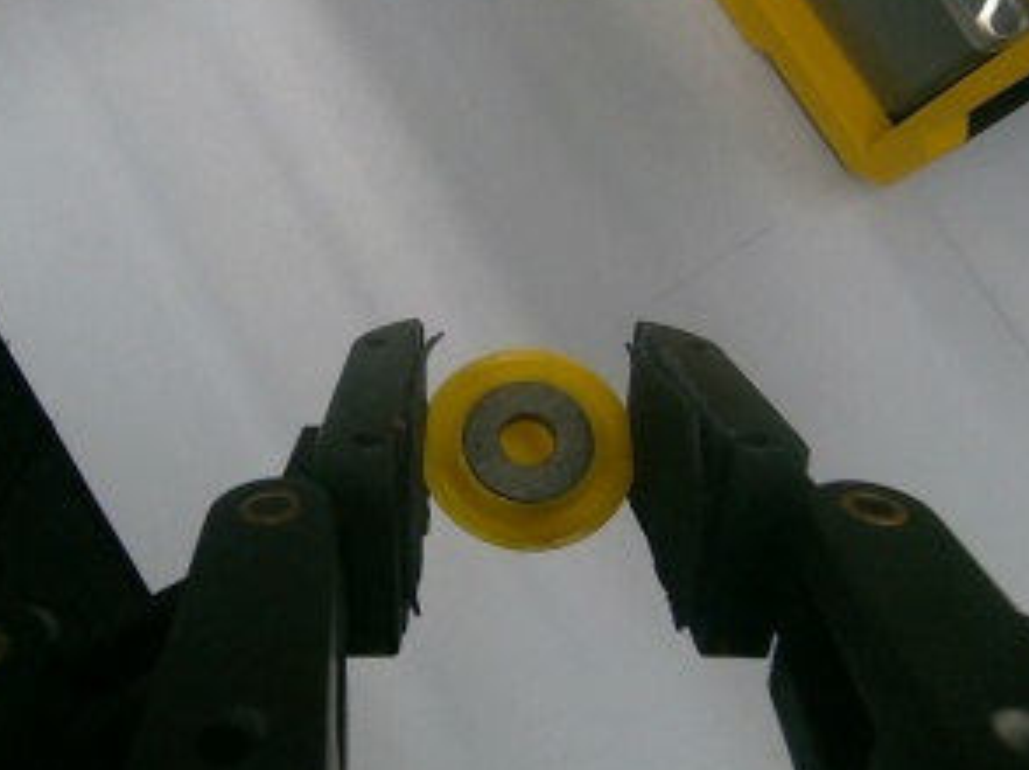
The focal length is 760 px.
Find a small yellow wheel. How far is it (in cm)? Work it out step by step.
Position in the image: (526, 463)
Edge pixels: (528, 351), (528, 547)
Size in the image = 547 − 351 = 196 px
Real size ≈ 2.4 cm
Distance from the camera = focal length × real size / size in the image = 760 × 2.4 / 196 = 9.3 cm
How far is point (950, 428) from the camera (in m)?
0.302
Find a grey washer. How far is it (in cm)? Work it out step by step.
Position in the image: (523, 400)
Edge pixels: (483, 398), (572, 487)
Size in the image = √((572 − 483)² + (487 − 398)²) = 126 px
Real size ≈ 1.6 cm
Distance from the camera = focal length × real size / size in the image = 760 × 1.6 / 126 = 9.7 cm
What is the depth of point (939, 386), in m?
0.303
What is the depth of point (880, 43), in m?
0.266
